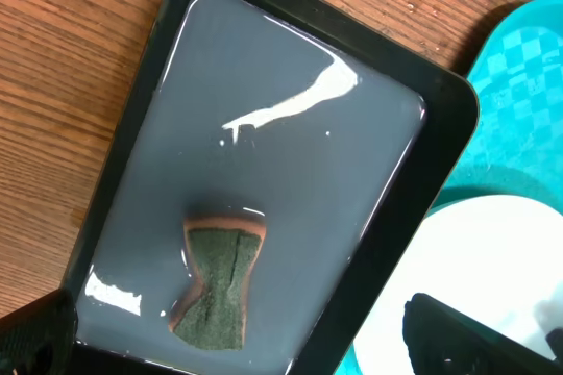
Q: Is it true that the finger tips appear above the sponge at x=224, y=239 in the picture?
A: No.
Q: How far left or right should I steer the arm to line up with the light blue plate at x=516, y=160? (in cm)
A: 20.5 cm right.
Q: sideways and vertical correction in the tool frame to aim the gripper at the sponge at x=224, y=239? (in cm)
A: Move the gripper 1.0 cm left and 4.7 cm down.
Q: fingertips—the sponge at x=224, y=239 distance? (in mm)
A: Looks like 113 mm.
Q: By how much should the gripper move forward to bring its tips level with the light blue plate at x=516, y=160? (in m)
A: Roughly 0.162 m ahead of the tips.
